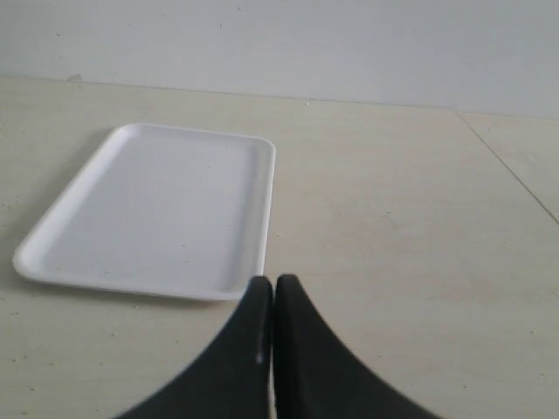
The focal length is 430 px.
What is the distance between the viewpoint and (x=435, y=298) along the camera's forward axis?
1.195 feet

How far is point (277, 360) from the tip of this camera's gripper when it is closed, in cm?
1.9

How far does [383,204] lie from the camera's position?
46.8cm

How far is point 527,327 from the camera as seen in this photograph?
1.146ft

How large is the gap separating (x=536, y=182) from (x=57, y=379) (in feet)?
1.804

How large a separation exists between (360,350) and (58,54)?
1.868 ft

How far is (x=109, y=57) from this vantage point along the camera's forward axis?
62.2 cm

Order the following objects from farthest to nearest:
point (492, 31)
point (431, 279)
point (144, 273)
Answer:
1. point (492, 31)
2. point (431, 279)
3. point (144, 273)

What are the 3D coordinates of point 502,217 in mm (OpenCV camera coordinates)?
(244, 29, 472)

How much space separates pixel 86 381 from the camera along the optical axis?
0.898 ft

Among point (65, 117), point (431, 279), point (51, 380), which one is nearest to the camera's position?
point (51, 380)

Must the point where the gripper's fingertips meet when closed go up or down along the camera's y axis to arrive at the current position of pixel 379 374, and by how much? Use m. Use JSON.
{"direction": "down", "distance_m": 0.095}

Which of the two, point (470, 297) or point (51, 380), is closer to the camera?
point (51, 380)

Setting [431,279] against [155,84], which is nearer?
[431,279]

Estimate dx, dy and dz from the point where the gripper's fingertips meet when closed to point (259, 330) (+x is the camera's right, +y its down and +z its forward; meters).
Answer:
(-0.003, -0.004, -0.033)

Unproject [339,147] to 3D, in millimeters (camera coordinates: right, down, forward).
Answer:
(80, -58, 564)

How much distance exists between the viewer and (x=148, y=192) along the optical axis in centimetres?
43.7

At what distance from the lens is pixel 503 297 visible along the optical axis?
0.374 meters

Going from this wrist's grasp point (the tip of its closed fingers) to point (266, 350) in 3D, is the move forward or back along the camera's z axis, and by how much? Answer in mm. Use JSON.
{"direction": "back", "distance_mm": 37}

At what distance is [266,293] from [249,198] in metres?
0.347

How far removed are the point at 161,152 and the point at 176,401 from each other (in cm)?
46.2

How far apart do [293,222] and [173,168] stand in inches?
6.01

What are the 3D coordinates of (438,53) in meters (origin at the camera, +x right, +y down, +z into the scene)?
(0.241, -0.207, 0.651)

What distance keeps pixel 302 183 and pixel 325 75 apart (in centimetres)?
25.0

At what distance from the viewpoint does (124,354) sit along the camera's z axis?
0.292 meters

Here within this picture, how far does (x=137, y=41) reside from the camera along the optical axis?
2.007ft
